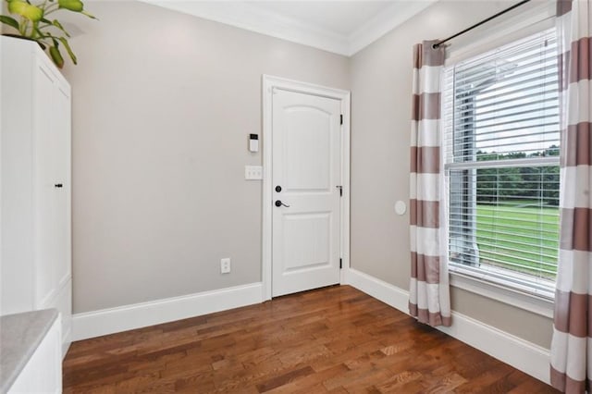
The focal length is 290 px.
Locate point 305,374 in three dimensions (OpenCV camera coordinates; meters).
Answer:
(0.06, 1.03, 1.66)

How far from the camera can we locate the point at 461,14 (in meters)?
2.01

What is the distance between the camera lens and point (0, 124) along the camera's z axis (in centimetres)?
135

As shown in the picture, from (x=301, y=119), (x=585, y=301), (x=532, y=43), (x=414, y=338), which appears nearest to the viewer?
(x=585, y=301)

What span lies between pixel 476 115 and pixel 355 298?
186 cm

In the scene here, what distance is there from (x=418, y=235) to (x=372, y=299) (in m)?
0.94

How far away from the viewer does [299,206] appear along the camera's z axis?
113 inches

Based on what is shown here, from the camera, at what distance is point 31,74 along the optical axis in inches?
54.7

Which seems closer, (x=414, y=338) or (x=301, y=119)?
(x=414, y=338)

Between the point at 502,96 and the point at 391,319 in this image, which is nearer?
the point at 502,96

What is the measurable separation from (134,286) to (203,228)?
0.66m

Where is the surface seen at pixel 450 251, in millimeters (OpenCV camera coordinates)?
(1164, 407, 2150)

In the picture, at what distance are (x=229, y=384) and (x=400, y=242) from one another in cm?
172

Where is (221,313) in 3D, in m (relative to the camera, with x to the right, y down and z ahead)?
(-0.64, 0.99, 2.45)

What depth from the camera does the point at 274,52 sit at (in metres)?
2.71

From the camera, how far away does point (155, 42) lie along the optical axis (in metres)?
2.23

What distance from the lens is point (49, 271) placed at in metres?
1.58

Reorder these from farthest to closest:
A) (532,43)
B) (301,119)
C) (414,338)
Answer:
(301,119)
(414,338)
(532,43)

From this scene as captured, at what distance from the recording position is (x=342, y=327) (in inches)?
86.4

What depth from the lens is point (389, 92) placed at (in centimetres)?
261

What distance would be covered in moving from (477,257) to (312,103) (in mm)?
1979

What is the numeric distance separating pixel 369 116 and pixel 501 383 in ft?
7.45

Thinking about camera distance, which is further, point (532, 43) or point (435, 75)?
point (435, 75)
